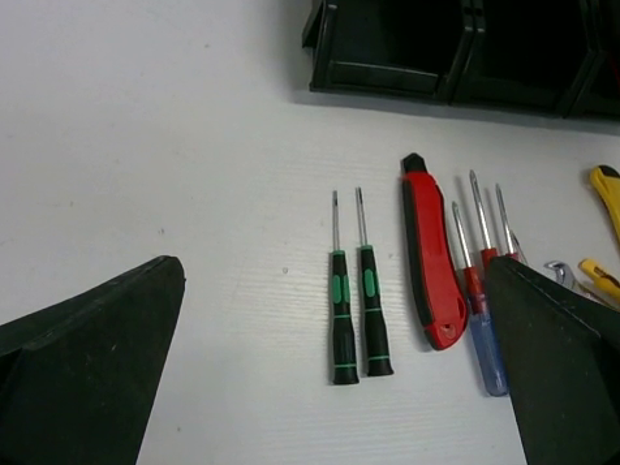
the tray located at x=319, y=22 left-right offset relative to the gripper - Left: 0.7 inches.
end effector advance needed to reach the tray located at x=319, y=22 - 10.6 inches.
